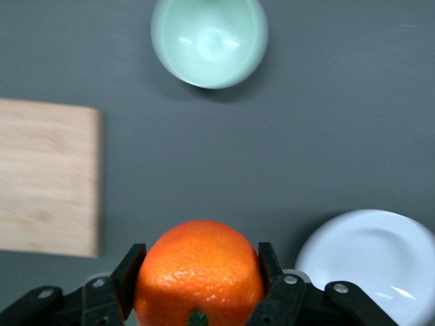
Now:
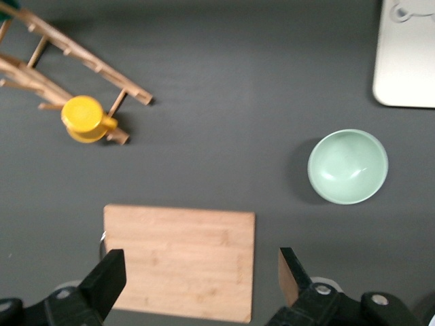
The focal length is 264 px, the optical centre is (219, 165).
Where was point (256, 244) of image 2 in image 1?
[102, 152]
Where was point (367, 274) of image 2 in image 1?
[244, 193]
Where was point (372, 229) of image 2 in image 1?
[252, 134]
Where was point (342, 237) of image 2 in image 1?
[214, 144]
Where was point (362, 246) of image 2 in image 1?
[239, 157]
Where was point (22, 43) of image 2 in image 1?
out of view
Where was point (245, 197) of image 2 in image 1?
[86, 85]
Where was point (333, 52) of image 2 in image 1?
out of view
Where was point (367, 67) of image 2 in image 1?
out of view
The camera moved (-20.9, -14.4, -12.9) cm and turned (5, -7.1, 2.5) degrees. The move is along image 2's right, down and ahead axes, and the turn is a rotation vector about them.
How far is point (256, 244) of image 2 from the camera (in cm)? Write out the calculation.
Match in image 1: (102, 152)
Lens distortion: small
Without the rotation = (102, 152) rotated by (-5, 7.1, -2.5) degrees = (139, 179)
Parallax in x = 139 - 256 = -117 px
Pixels from centre = 139 - 219 = -80 px
Depth = (focal length * move right - pixels from centre * move ahead) / parallax = (264 * (-20.9) - (-80) * (-12.9)) / (-117) = (-5517.6 - 1032) / (-117) = -6549.6 / (-117) = 56.0 cm
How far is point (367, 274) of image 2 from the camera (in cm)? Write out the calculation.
Match in image 1: (244, 193)
Lens distortion: small
Without the rotation = (244, 193) rotated by (-5, 7.1, -2.5) degrees = (280, 216)
Parallax in x = 280 - 367 = -87 px
Pixels from centre = 280 - 219 = 61 px
Depth = (focal length * move right - pixels from centre * move ahead) / parallax = (264 * (-20.9) - 61 * (-12.9)) / (-87) = (-5517.6 - (-786.9)) / (-87) = -4730.7 / (-87) = 54.4 cm
